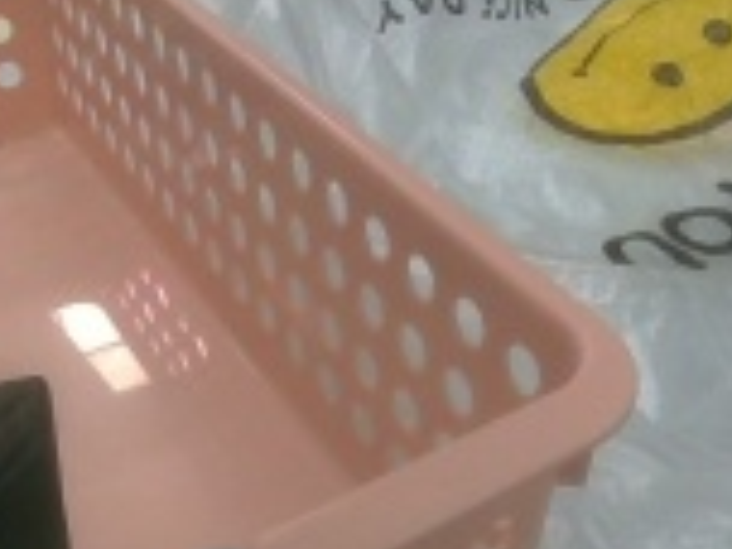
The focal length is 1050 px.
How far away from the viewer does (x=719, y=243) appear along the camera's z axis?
1.058ft

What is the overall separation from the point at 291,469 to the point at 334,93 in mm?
166

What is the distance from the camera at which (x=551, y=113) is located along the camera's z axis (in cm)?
37.8

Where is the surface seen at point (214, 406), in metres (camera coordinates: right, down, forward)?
(-0.038, 0.034, 0.263)

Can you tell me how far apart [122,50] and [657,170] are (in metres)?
0.176

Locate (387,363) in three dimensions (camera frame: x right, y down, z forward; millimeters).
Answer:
(5, 18, 211)

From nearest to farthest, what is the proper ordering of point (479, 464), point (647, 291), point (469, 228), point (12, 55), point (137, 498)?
point (479, 464), point (469, 228), point (137, 498), point (647, 291), point (12, 55)

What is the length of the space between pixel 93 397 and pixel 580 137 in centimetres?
19.5

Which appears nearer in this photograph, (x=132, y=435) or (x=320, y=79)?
(x=132, y=435)

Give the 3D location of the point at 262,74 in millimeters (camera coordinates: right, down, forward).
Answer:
(-22, -42, 230)

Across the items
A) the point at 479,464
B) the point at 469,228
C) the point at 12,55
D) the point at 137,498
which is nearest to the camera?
the point at 479,464

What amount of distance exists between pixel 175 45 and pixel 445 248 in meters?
0.116

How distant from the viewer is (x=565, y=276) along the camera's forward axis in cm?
30.7

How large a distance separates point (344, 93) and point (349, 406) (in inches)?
6.62

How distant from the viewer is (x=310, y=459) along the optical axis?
9.78 inches

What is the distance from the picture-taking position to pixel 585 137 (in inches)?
14.57

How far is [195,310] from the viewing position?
0.293 m

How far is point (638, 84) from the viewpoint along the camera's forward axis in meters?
0.379

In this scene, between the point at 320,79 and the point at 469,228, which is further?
the point at 320,79

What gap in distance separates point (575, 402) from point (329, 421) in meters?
0.107

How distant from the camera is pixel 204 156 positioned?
0.269 meters

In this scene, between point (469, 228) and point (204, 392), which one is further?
point (204, 392)

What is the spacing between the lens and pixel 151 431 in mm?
257
